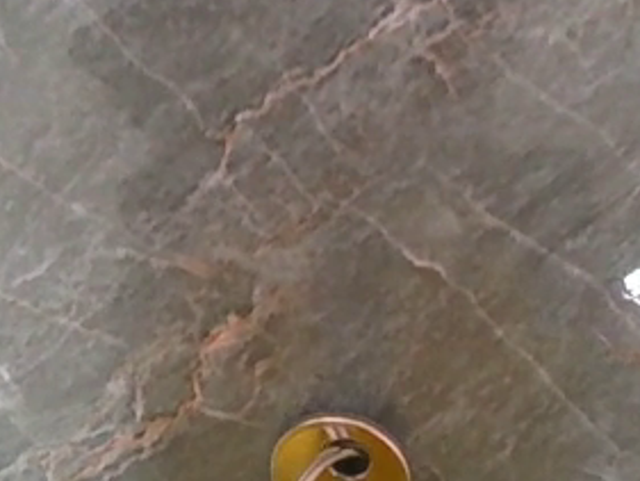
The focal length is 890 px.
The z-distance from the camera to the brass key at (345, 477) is nine centimetres.
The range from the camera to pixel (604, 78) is eight centimetres.
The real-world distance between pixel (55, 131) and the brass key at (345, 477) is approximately four centimetres.
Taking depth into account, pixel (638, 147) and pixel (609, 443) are three centimetres apart.
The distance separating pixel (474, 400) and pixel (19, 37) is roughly six centimetres.
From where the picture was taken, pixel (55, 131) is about eight centimetres away.
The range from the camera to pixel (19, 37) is eight centimetres.
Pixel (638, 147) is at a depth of eight centimetres.
